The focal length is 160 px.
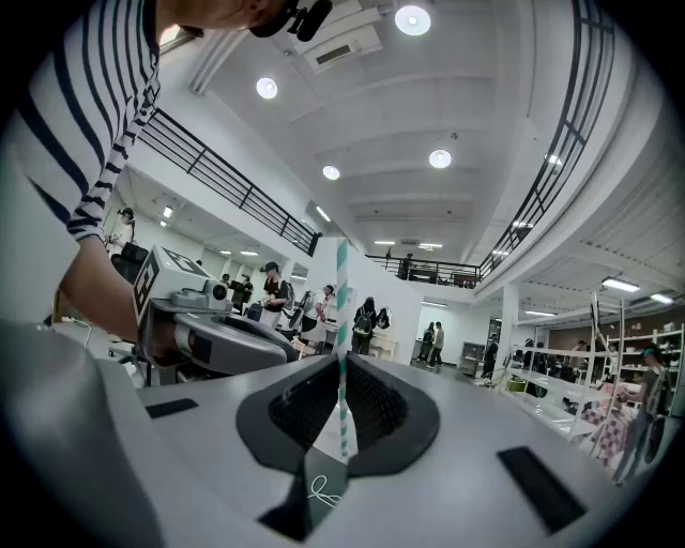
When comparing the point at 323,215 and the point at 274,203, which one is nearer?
the point at 274,203

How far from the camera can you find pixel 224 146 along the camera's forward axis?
2.816m

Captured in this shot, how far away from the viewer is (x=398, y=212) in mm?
6696

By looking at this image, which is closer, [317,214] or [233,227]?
[233,227]

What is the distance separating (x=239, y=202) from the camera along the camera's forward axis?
3.510m

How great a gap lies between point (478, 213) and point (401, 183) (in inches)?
119.86

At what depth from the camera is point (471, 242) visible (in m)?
5.848

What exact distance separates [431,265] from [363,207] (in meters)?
3.944

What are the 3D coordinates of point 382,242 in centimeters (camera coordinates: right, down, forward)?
(218.4, -179.3, 898.2)

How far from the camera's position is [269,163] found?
399.8cm

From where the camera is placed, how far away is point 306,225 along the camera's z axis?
6.468 m

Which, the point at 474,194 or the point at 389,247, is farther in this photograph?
the point at 389,247

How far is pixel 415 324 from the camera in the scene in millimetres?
3941

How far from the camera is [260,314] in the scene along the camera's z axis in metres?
2.922

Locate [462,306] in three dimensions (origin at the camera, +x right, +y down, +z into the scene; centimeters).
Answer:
(467.0, 130.9, 543.2)

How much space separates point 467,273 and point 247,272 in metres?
9.948

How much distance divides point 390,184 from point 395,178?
0.368 metres

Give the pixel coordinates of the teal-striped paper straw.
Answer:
(343, 288)
